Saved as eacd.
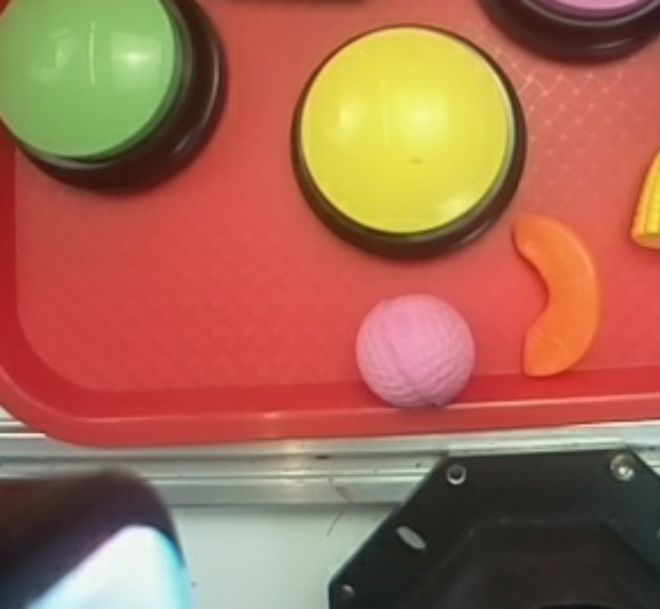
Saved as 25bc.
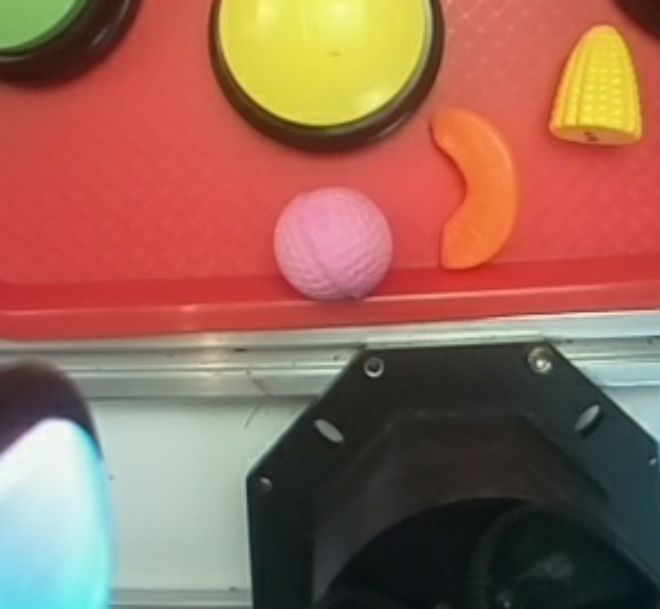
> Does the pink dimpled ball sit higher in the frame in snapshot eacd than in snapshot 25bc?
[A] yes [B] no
[B]
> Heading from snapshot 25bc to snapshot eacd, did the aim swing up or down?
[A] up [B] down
[A]
